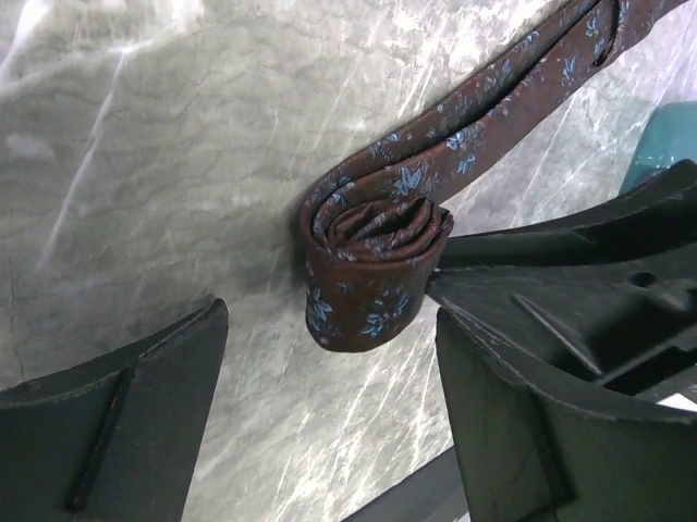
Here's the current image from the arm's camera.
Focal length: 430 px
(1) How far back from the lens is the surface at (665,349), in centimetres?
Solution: 16.8
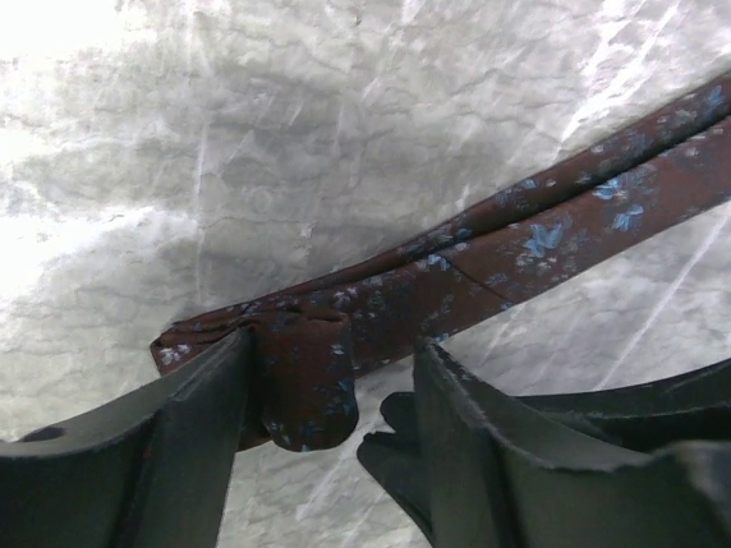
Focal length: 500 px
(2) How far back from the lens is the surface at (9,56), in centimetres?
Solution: 11.6
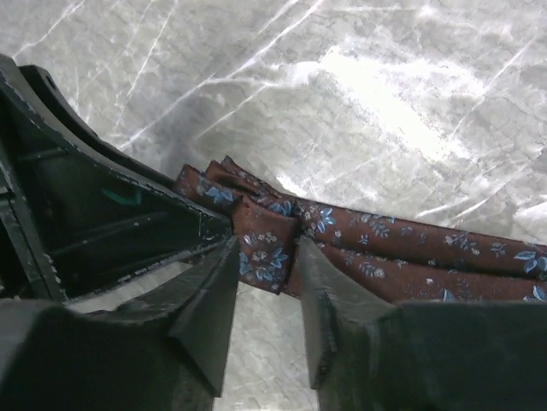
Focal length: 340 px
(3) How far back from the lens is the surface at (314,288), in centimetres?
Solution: 9.5
